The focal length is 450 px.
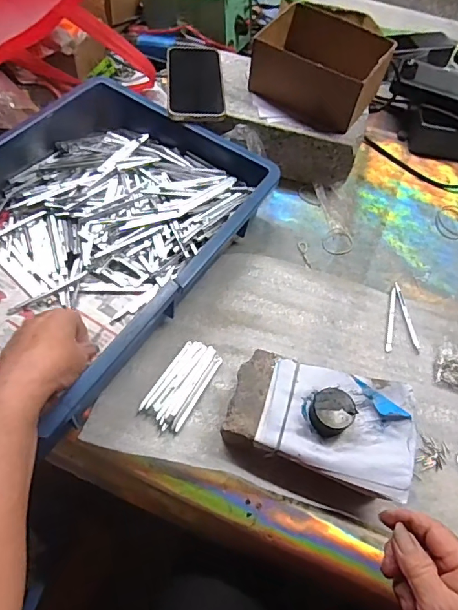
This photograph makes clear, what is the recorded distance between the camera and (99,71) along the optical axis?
0.699 meters

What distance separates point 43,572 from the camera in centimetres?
57.4

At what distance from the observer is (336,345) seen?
19.70 inches

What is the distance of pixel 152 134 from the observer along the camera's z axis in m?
0.598

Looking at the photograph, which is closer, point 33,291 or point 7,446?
point 7,446

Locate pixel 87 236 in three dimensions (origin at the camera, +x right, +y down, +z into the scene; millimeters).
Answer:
(-161, -78, 515)

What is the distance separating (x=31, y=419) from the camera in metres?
0.326

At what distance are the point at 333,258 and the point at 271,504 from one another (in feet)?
0.989

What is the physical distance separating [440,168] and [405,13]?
0.420 metres

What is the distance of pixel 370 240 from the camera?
1.914 feet

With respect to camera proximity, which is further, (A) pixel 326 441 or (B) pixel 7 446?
(A) pixel 326 441

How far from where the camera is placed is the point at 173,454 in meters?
0.417

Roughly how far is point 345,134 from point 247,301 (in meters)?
0.253

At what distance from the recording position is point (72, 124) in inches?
23.68

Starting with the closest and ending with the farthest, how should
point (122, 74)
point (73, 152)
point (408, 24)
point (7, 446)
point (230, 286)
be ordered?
point (7, 446), point (230, 286), point (73, 152), point (122, 74), point (408, 24)

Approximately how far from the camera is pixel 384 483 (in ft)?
1.275

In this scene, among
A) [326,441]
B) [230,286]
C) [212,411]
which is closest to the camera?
[326,441]

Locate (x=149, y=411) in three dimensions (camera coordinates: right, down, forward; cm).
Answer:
(-7.7, 10.4, 43.8)

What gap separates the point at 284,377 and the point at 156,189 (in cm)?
27.8

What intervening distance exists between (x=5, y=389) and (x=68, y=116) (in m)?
0.414

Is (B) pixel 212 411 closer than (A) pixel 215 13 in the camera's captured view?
Yes

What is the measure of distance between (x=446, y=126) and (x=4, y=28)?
0.622 meters

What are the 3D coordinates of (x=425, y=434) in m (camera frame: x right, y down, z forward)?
(0.199, 0.131, 0.454)
